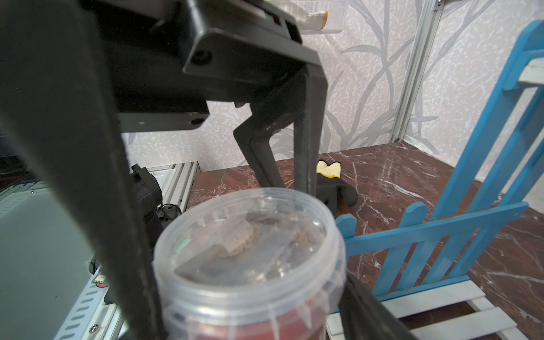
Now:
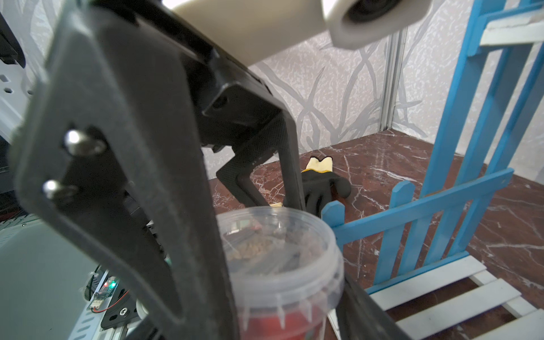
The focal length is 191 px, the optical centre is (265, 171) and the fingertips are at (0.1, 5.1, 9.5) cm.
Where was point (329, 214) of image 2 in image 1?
[341, 226]
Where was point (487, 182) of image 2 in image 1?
[500, 213]
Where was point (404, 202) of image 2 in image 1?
[415, 223]
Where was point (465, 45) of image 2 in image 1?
[503, 78]
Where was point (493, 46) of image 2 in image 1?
[531, 83]
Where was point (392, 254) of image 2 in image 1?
[394, 269]
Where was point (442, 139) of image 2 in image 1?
[463, 165]
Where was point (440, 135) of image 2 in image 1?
[462, 161]
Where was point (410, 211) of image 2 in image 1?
[419, 232]
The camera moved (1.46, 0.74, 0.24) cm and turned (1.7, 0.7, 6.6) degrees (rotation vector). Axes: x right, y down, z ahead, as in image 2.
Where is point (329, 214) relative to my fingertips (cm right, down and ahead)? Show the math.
In image 1: (341, 226)
Lens distortion: small
Without the rotation = (341, 226) rotated by (-1.7, -0.7, -6.6) degrees = (345, 223)
Parallax in x = 345 - 329 = 16 px
Pixels from centre = 345 - 265 = 80 px
Depth = (focal length × move right - pixels from centre × move ahead) / parallax = (191 × 1.46 - 80 × 0.24) / 16 = (278.86 - 19.2) / 16 = 259.66 / 16 = 16.2 cm
Right of the camera ≈ 5.4 cm
Down from the camera ≈ 3.4 cm
From the fingertips = (right, down, depth) - fingertips = (5.4, 3.4, 16.2) - (0.1, 5.1, 9.5) = (5.3, -1.7, 6.7) cm
Would closing now pinch that exact spot? no
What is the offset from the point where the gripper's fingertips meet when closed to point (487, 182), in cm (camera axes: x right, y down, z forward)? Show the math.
In image 1: (500, 213)
Lens distortion: small
Without the rotation = (500, 213) rotated by (-1.7, -0.7, -6.6) degrees = (499, 191)
Parallax in x = 499 - 487 = 12 px
Pixels from centre = 499 - 265 = 234 px
Depth = (focal length × move right - pixels from centre × move ahead) / parallax = (191 × 1.46 - 234 × 0.24) / 12 = (278.86 - 56.16) / 12 = 222.7 / 12 = 18.6 cm
Right of the camera = (x - centre x) × depth / focal length = (487 - 265) × 18.6 / 191 = 21.6 cm
Down from the camera = (y - centre y) × depth / focal length = (182 - 171) × 18.6 / 191 = 1.1 cm
From the fingertips = (right, down, depth) - fingertips = (21.6, 1.1, 18.6) - (0.1, 5.1, 9.5) = (21.5, -4.0, 9.1) cm
Would closing now pinch that exact spot? no
